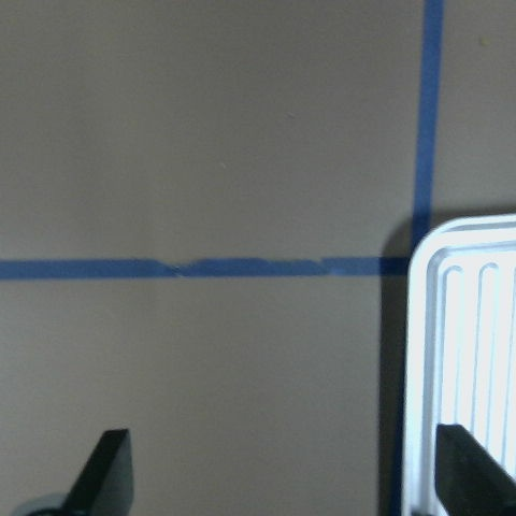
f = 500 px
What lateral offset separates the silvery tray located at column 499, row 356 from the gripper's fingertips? 13 centimeters to the right
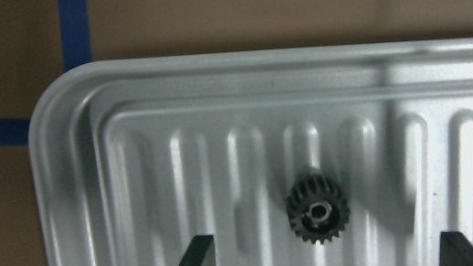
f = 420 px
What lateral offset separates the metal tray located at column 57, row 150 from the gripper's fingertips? 10 centimeters to the left
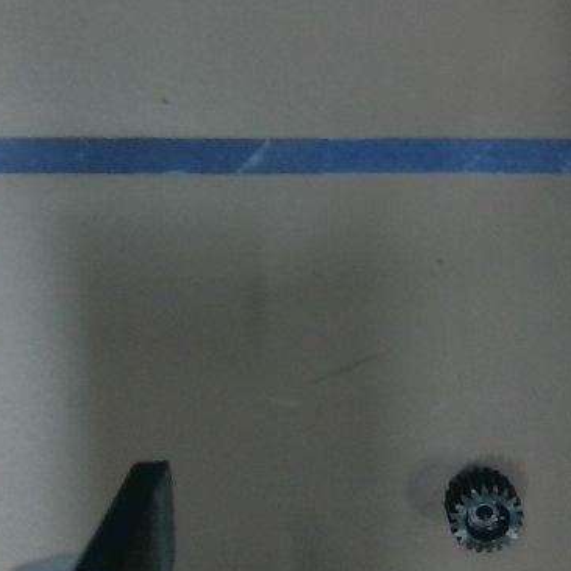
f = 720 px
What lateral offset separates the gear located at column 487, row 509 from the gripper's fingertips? 3 centimeters to the right
